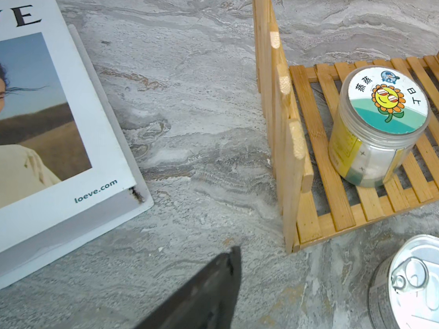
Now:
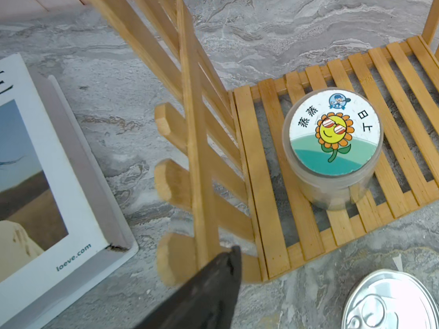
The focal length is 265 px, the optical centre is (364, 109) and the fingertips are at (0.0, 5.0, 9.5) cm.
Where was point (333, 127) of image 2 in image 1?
[387, 96]
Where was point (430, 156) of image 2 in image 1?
out of view
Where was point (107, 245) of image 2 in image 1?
[132, 186]
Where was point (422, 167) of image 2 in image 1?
out of view
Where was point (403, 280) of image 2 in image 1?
out of view
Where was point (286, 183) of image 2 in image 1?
[318, 159]
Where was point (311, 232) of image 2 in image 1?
[342, 205]
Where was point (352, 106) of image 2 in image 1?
[401, 83]
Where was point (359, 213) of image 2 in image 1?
[387, 194]
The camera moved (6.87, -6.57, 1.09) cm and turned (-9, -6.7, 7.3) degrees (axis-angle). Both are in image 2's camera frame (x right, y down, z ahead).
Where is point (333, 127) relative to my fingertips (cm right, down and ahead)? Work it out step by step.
Same point in image 1: (387, 96)
Lens distortion: small
Corrected for the turn = (387, 96) rotated by (9, 6.7, -7.3) degrees = (415, 48)
Parallax in x = 415 - 333 = 82 px
Pixels from centre = 415 - 364 = 51 px
Depth = (focal length · move right - pixels from centre · move ahead) / parallax = (265 · 6.87 - 51 · 1.09) / 82 = (1820.55 - 55.59) / 82 = 1764.96 / 82 = 21.5 cm
Right of the camera = (x - centre x) · depth / focal length = (333 - 364) · 21.5 / 265 = -2.5 cm
Down from the camera = (y - centre y) · depth / focal length = (127 - 109) · 21.5 / 265 = 1.5 cm
From the fingertips = (right, down, depth) - fingertips = (-2.5, 1.5, 21.5) - (0.0, 5.0, 9.5) = (-2.5, -3.5, 12.0) cm
Would the fingertips close on that exact spot? no
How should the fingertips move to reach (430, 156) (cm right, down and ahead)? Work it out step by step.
Same point in image 1: out of view, so can't triangulate
Estimated depth ≈ 29.9 cm
Right of the camera ≈ 7.4 cm
Down from the camera ≈ 5.0 cm
From the fingertips = (right, down, depth) - fingertips = (7.4, 5.0, 29.9) - (0.0, 5.0, 9.5) = (7.4, 0.0, 20.4) cm
Would the fingertips close on that exact spot? no
